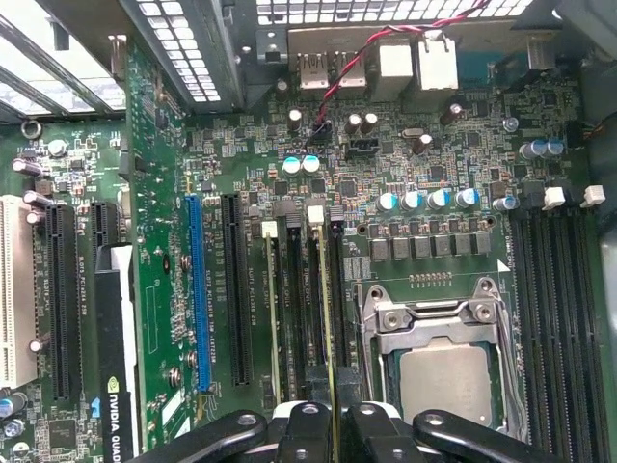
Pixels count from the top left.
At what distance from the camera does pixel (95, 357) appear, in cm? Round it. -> 18
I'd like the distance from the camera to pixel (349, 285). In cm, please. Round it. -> 19
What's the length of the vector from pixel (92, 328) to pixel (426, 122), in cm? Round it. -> 19
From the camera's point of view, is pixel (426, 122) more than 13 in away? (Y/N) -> N
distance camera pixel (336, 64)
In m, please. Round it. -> 0.18
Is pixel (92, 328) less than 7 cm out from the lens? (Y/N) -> N
